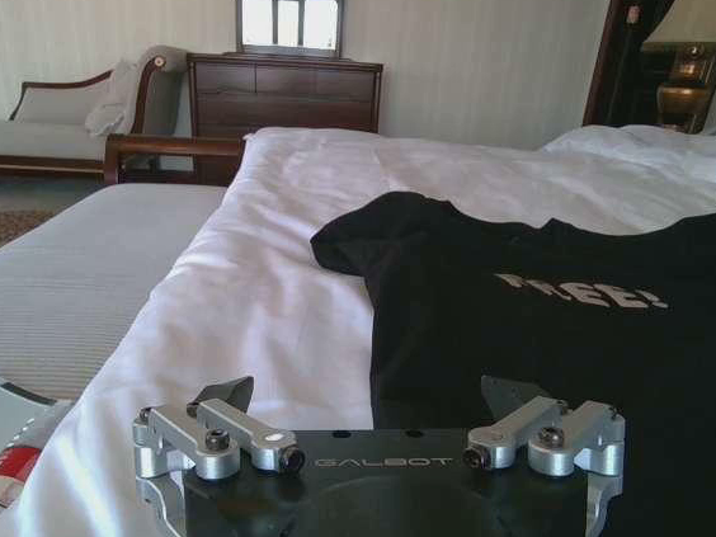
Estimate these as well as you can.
> Can you tell me whether point x=656, y=42 or point x=543, y=97 is closer to the camera?
A: point x=543, y=97 B: point x=656, y=42
B
> Can you measure point x=656, y=42 to point x=310, y=351?
A: 5021 millimeters B: 9436 millimeters C: 2672 millimeters D: 17731 millimeters
C
> What's the depth of point x=310, y=351 in this frame?
A: 387 millimeters B: 224 millimeters C: 129 millimeters D: 668 millimeters
A
> Would you say point x=588, y=67 is behind point x=9, y=248, depth-wise, from the camera's view?
A: No B: Yes
B
